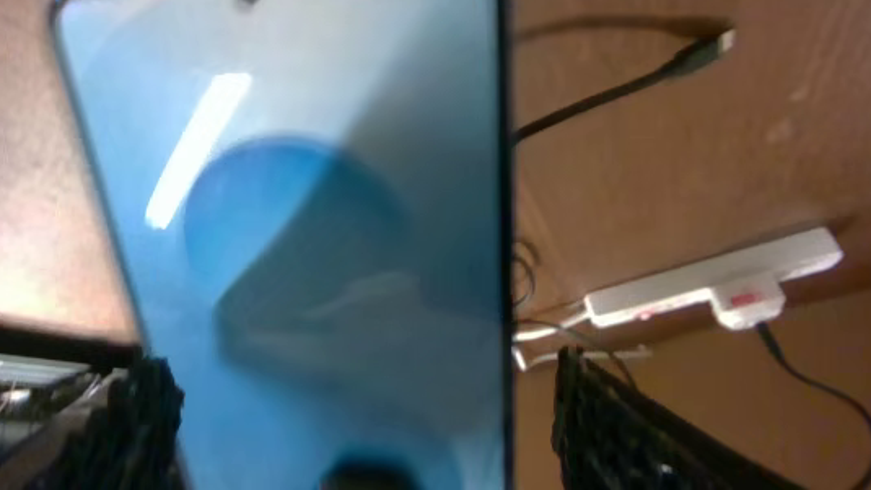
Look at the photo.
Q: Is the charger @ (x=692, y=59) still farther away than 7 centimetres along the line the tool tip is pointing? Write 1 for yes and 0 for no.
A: 1
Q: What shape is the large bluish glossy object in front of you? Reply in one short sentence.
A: It is a flat rectangle.
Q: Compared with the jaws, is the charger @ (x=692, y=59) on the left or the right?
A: Confirmed: right.
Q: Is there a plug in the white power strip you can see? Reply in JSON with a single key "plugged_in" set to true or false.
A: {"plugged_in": true}
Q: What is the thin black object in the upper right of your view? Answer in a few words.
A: A cable with a connector
